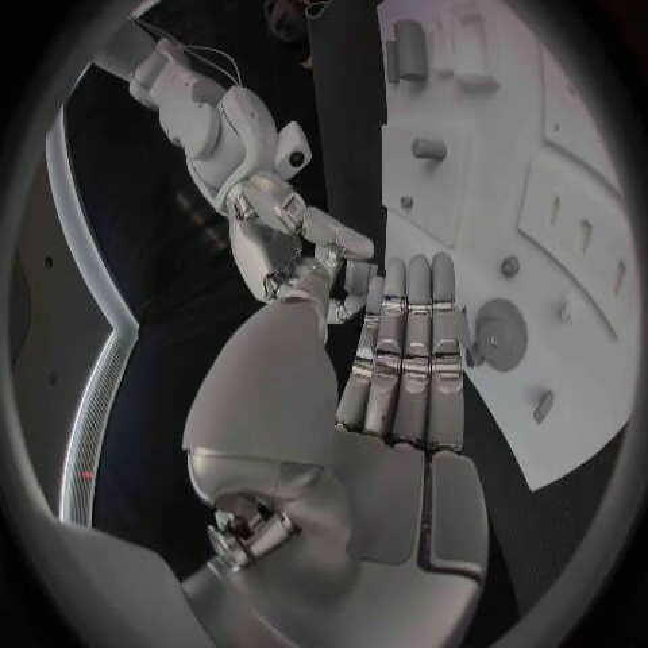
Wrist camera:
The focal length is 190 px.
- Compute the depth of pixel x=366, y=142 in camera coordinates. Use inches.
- 10.5 inches
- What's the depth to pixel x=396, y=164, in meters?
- 0.202 meters
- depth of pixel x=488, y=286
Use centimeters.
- 14.2 centimeters
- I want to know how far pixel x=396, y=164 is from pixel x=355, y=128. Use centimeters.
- 16.0 centimeters
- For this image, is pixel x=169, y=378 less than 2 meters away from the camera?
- yes
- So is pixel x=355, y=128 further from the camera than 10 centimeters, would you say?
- yes
